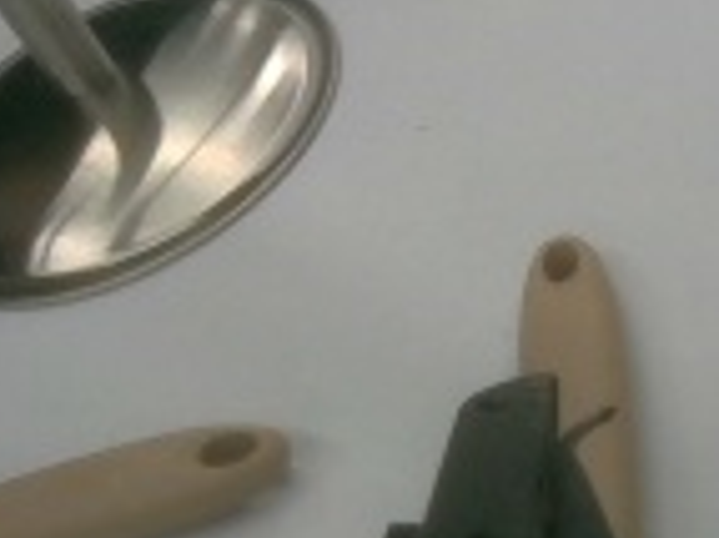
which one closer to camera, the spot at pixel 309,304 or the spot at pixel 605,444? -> The spot at pixel 605,444
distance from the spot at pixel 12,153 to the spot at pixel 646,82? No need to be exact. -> 200 mm
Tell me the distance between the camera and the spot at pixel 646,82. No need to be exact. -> 306 mm
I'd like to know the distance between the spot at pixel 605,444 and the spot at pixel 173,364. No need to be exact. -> 126 mm
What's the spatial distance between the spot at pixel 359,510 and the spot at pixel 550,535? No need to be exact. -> 169 mm
